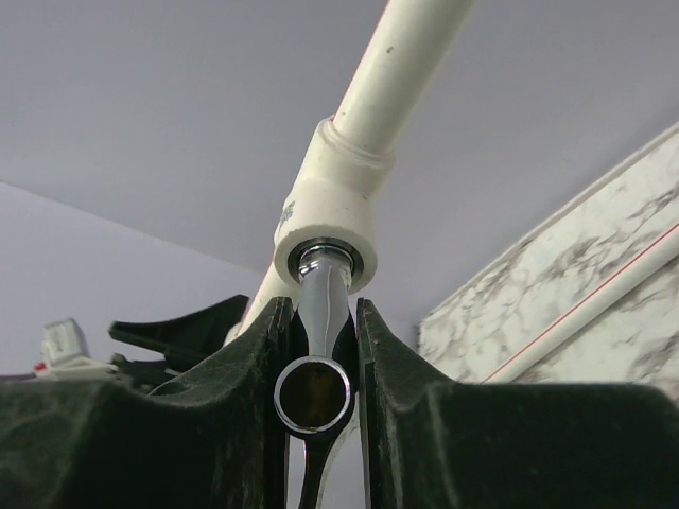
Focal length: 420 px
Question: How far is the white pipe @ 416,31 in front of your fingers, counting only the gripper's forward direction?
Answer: 4.6 cm.

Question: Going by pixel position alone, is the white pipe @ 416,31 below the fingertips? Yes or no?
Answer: No.

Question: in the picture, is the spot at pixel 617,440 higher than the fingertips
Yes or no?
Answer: No.

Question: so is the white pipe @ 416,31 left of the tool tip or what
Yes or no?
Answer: No.

